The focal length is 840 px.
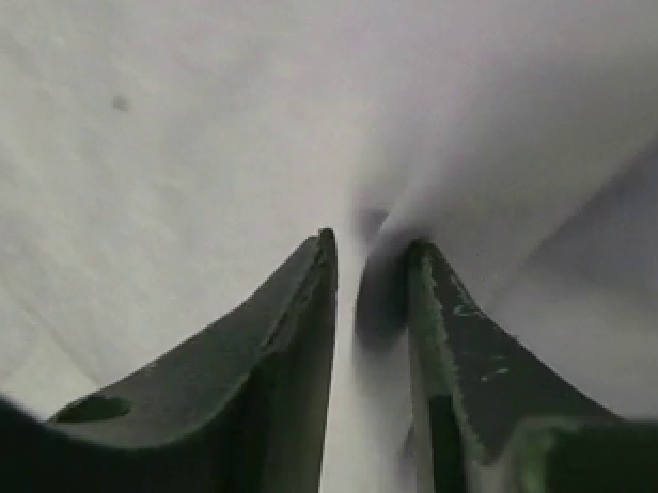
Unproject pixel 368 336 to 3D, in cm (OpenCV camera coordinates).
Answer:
(0.9, 1.9, 18.5)

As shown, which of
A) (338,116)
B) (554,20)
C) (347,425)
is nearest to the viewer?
(554,20)

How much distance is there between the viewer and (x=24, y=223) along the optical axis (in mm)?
211

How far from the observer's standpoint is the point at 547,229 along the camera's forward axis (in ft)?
0.52

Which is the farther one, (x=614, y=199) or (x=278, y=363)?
(x=614, y=199)

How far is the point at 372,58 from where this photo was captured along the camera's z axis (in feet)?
0.52

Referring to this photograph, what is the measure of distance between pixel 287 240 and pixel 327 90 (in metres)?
0.04

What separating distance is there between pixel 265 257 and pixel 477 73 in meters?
0.07

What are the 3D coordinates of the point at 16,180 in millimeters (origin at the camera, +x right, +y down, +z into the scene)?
(-74, -16, 205)

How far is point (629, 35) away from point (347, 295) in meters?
0.08

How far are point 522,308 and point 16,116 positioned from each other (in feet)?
0.40

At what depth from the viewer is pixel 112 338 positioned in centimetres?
22.1

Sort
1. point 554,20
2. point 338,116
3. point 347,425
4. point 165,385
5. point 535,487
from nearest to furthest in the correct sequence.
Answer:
point 535,487 < point 165,385 < point 554,20 < point 338,116 < point 347,425

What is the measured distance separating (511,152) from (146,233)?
9.1 centimetres

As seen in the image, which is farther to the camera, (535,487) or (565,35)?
(565,35)

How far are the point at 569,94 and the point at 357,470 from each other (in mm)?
110

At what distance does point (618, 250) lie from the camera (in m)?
0.15

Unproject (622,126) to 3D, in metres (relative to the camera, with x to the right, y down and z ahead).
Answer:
(0.052, -0.021, 0.143)

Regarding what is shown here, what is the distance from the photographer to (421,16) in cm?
15.0

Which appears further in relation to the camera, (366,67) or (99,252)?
(99,252)

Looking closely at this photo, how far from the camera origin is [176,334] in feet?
0.69

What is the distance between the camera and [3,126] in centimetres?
19.8

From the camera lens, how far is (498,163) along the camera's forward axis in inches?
6.08
